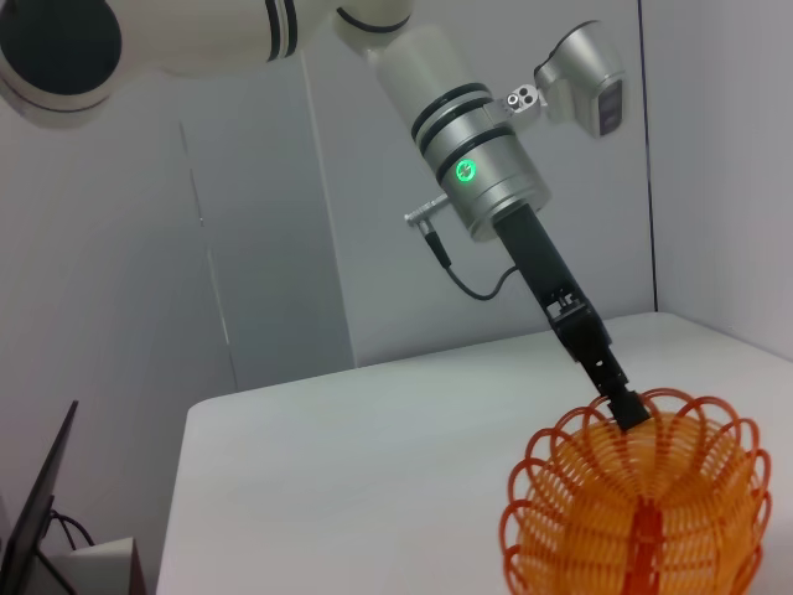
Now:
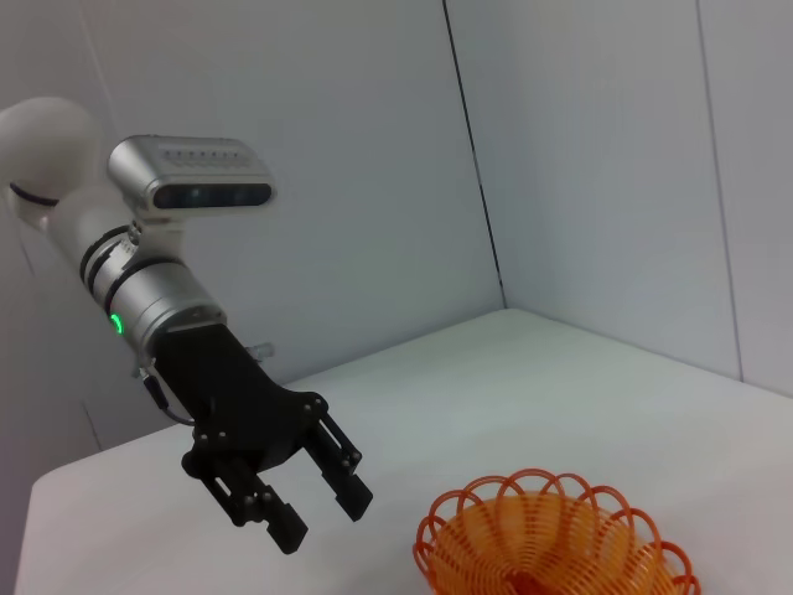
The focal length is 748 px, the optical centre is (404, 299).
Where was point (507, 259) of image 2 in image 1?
[665, 260]
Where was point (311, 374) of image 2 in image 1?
[450, 348]
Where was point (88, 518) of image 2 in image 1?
[240, 445]
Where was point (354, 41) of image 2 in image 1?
[542, 23]
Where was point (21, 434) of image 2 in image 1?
[171, 367]
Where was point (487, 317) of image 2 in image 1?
[635, 317]
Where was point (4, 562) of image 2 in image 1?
[139, 482]
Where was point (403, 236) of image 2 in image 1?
[560, 223]
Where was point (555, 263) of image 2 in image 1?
[721, 268]
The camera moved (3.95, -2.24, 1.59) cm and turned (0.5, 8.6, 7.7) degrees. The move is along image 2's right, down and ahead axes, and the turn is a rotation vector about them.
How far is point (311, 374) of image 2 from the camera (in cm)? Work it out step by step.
Same point in image 1: (450, 348)
Lens distortion: small
With the camera's turn undone = (450, 348) rotated by (-0.5, -8.6, -7.7) degrees = (344, 356)
Shift in x = 344 - 311 = 33 px
Pixels from centre = 344 - 404 = -60 px
Depth = (focal length * move right - pixels from centre * move ahead) / shift = (748 * 3.95 - (-60) * 1.59) / 33 = (2954.6 - (-95.4)) / 33 = 3050 / 33 = 92.4 cm
